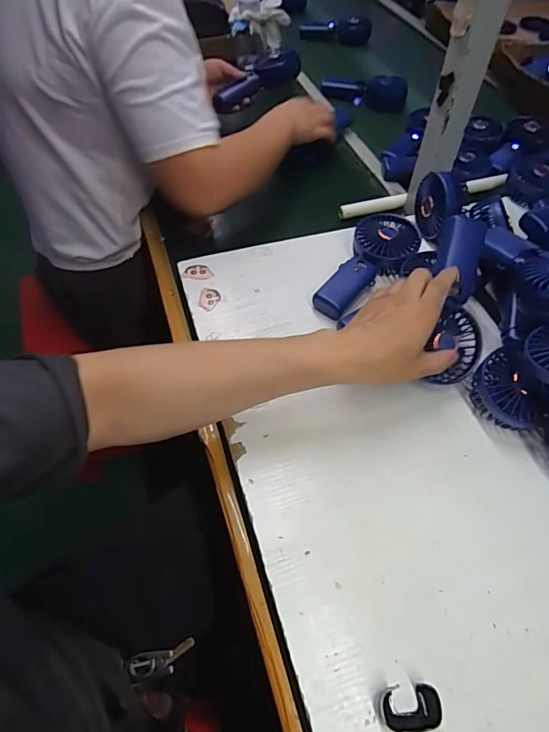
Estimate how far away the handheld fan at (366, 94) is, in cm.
98.5
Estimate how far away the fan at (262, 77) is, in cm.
84.9
